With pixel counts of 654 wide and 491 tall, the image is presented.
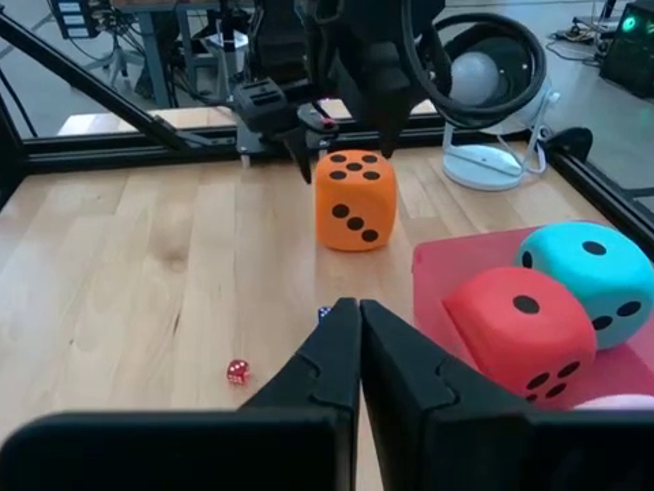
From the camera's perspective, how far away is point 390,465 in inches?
3.09

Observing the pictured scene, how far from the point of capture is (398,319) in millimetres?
90

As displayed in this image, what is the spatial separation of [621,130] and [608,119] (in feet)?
0.49

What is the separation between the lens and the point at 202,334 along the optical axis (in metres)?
0.39

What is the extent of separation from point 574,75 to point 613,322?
3.65 metres

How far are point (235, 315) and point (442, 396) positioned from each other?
357 millimetres

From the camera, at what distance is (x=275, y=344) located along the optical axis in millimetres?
378

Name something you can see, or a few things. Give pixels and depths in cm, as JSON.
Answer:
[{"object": "teal die", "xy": [593, 278], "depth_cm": 32.0}]

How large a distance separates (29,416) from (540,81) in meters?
0.53

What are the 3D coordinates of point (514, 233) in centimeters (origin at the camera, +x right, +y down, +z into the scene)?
(16.2, -1.0, 38.4)

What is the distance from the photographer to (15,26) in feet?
1.57

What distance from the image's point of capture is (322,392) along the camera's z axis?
0.06 metres

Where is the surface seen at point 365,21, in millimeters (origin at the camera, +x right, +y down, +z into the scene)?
(28, -163, 320)

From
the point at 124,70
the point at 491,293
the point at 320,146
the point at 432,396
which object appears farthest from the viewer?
the point at 124,70

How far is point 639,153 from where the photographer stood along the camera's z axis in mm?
2411

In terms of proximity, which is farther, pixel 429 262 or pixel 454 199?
pixel 454 199

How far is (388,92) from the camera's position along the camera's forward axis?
335 mm

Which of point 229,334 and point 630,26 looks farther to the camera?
point 630,26
